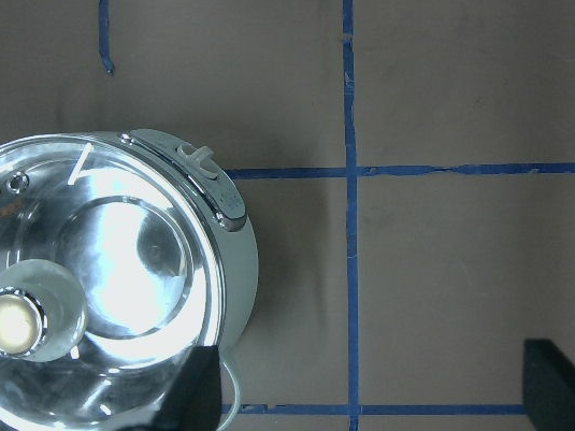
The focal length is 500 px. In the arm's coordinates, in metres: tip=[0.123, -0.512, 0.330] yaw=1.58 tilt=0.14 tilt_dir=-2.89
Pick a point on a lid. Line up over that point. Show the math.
Lid: pixel (82, 202)
Going straight down, the gripper lands at: (357, 240)
Offset right in the image ~ -0.246 m
Offset up in the image ~ 0.045 m
Image right, in the arm's axes = (cos(yaw), sin(yaw)) = (cos(1.58), sin(1.58)) = (-0.009, 1.000)
Image up, in the arm's axes = (-sin(yaw), cos(yaw)) = (-1.000, -0.009)
Move = offset right * image right + offset up * image up = -0.246 * (-0.009, 1.000) + 0.045 * (-1.000, -0.009) = (-0.043, -0.246) m
New position = tip + move = (0.123, -0.512) + (-0.043, -0.246) = (0.080, -0.758) m
Length of the move = sqrt((-0.043)**2 + (-0.246)**2) = 0.250 m
Lined up before moving (within 0.02 m)? 0.250 >= 0.02, so no
